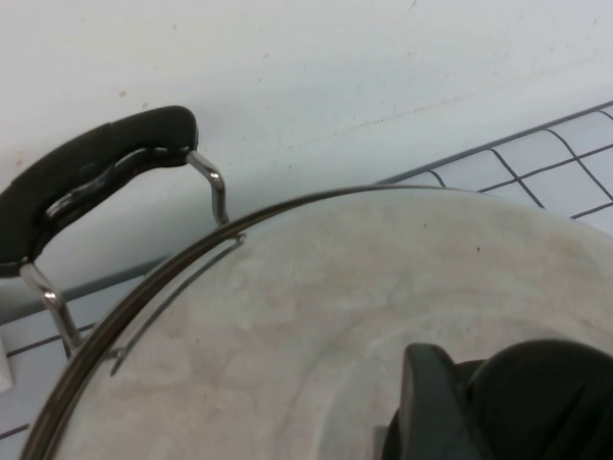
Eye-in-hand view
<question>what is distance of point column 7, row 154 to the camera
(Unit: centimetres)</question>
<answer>27.9 cm</answer>
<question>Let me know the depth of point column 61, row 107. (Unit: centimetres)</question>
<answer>27.4 cm</answer>
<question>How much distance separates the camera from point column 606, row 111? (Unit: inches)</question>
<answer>19.5 in</answer>
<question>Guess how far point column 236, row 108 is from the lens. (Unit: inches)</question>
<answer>12.6 in</answer>
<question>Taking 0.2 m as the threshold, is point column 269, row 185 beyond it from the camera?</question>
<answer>yep</answer>
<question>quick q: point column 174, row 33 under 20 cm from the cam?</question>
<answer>nope</answer>
